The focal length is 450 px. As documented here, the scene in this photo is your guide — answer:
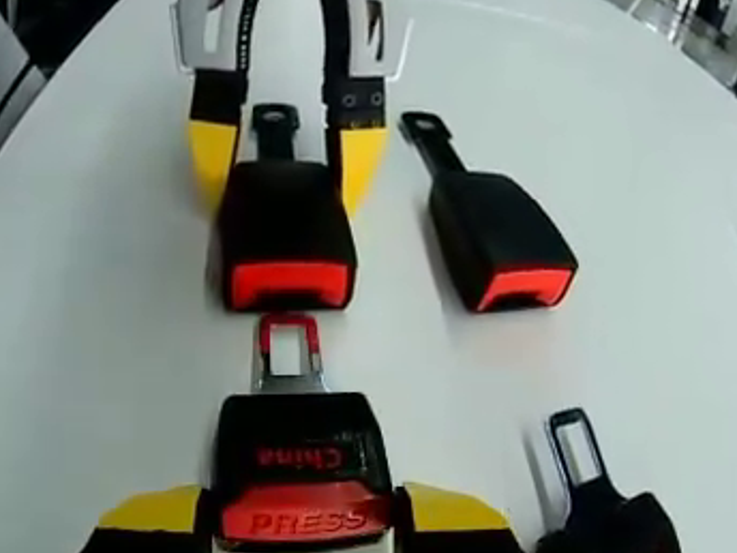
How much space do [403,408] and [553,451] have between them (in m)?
0.064

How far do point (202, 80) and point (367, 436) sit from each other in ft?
0.473

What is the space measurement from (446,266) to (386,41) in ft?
0.345

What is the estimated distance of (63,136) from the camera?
23.5 centimetres

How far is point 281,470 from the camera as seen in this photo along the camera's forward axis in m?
0.109

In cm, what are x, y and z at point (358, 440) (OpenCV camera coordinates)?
(-0.2, 4.6, 12.2)

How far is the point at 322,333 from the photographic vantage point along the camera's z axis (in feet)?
0.578

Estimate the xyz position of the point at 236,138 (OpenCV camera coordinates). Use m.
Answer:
(-0.053, -0.059, 0.179)

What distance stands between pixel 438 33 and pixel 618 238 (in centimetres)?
28.8

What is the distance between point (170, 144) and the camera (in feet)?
0.787

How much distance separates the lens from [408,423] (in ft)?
0.519

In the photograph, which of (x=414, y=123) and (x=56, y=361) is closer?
(x=56, y=361)

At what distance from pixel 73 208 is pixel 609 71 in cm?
59.0

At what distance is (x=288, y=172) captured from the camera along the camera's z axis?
0.635ft

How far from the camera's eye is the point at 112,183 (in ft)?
0.696

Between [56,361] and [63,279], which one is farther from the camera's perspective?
[63,279]

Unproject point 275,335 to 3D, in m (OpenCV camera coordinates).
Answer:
(-0.035, 0.022, 0.168)

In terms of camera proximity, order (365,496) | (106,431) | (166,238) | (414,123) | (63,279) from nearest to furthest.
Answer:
(365,496) < (106,431) < (63,279) < (166,238) < (414,123)

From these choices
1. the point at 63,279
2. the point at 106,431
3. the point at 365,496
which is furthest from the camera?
the point at 63,279

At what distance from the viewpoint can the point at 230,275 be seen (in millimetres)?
158

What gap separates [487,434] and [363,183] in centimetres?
12.0

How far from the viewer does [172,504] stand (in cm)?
8.4

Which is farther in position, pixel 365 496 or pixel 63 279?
pixel 63 279
